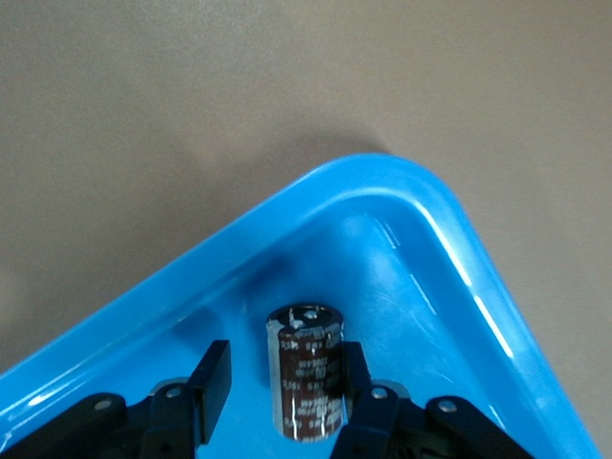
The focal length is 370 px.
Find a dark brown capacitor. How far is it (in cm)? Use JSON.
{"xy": [307, 373], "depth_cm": 13.4}
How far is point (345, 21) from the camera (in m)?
0.14
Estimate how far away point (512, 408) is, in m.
0.16
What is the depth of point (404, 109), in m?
0.15
